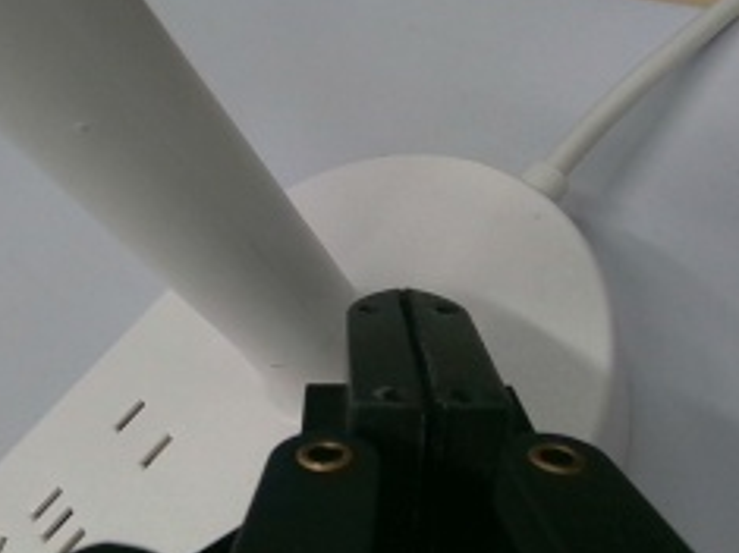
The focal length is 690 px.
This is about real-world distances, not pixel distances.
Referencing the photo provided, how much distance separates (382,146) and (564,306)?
10.3 cm

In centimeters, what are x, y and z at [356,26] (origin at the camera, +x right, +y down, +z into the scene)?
(-0.5, -8.9, 24.6)

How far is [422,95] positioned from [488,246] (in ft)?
0.311

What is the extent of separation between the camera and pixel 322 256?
4.25 inches

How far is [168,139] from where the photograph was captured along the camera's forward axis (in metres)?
0.079

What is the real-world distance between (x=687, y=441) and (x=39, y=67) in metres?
0.120

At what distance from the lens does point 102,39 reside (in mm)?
69

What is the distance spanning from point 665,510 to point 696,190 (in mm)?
72

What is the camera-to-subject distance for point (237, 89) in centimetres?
25.4

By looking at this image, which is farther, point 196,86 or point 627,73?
point 627,73

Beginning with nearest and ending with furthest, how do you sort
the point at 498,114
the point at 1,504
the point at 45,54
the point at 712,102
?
the point at 45,54 < the point at 1,504 < the point at 712,102 < the point at 498,114

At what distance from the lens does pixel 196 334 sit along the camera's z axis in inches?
5.77

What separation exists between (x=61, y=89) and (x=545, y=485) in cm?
6.2

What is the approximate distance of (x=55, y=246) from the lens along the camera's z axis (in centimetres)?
24.5

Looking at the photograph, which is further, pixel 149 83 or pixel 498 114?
pixel 498 114

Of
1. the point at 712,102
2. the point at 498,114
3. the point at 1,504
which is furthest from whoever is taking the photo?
the point at 498,114

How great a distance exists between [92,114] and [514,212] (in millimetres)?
83

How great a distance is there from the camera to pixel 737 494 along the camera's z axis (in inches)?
4.66

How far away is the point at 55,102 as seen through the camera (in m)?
0.070

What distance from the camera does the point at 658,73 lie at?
16.8 cm

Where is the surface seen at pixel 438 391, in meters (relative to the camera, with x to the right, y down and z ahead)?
(0.007, 0.013, 0.075)

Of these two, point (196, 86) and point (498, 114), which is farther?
point (498, 114)

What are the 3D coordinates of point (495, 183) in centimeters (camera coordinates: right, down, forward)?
(2.5, -1.8, 13.9)
